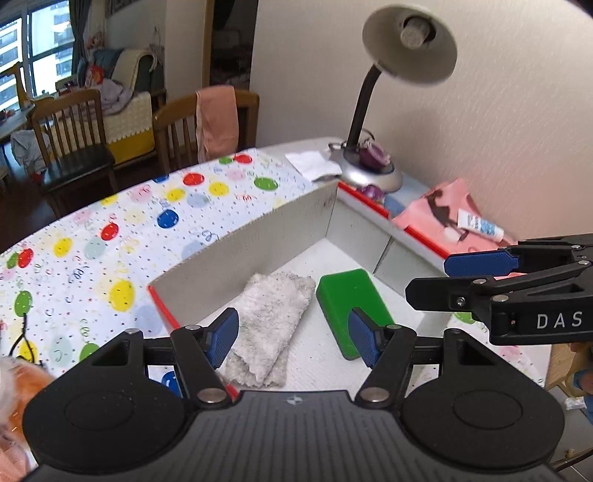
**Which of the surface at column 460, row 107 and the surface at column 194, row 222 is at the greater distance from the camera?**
The surface at column 460, row 107.

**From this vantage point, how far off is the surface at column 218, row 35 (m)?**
3.235 meters.

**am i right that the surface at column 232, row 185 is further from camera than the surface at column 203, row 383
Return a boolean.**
True

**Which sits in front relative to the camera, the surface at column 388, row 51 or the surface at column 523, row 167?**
The surface at column 388, row 51.

